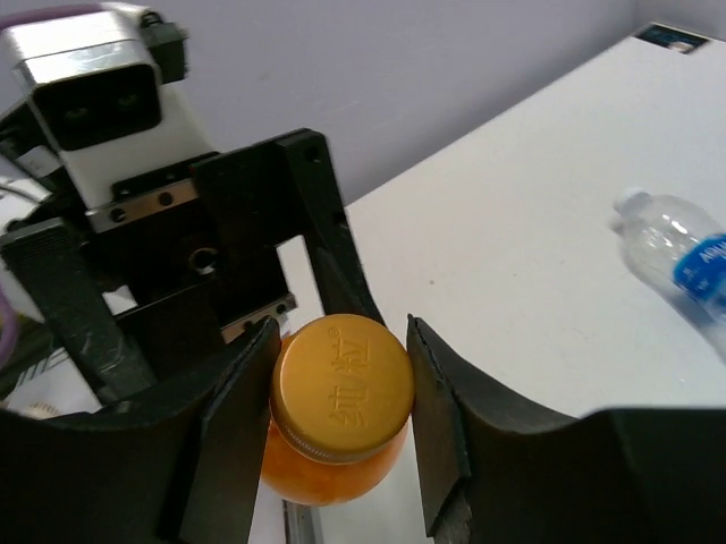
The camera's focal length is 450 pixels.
**In the camera view, does sliding the orange bottle @ x=342, y=396 toward the labelled bottle @ x=674, y=240 mean moving it left or right?**
Right

**Does nudging the orange bottle @ x=342, y=396 toward the left edge of the picture mean closing in on the labelled bottle @ x=674, y=240 sideways?**
No

